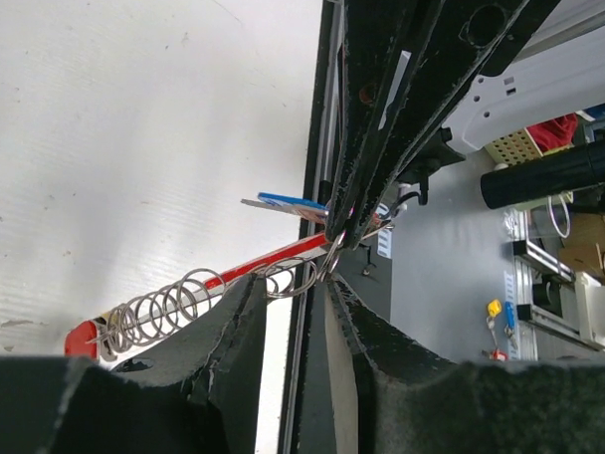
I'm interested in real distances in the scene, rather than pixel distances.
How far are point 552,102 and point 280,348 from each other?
33.3cm

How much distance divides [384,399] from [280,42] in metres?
0.53

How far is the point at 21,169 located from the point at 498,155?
2.567ft

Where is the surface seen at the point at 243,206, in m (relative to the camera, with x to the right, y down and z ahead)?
(-0.058, -0.020, 0.427)

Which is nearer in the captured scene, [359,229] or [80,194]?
[359,229]

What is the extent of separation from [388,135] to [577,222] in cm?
393.4

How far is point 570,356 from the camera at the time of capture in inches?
37.04

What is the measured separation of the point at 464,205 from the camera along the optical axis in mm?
737

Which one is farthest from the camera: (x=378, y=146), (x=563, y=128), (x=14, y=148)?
(x=563, y=128)

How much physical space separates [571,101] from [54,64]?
1.395 feet

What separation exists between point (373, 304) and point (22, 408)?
1.677ft

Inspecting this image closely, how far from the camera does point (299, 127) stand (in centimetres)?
50.4

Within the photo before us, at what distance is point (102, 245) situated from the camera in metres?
0.33

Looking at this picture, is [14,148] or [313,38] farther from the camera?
[313,38]

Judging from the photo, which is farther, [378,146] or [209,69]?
[209,69]

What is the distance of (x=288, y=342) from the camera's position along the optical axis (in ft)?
1.40

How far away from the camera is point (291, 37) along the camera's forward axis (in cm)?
52.8

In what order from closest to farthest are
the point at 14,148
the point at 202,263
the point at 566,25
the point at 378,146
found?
the point at 378,146 → the point at 14,148 → the point at 202,263 → the point at 566,25

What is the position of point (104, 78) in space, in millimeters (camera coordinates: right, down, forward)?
(-165, -124, 358)

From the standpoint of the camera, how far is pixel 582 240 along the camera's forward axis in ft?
11.17

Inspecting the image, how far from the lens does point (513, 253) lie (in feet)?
2.75

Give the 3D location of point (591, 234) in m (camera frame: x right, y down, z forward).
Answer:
(2.260, 0.059, 3.360)

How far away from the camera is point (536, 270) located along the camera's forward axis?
0.90 m
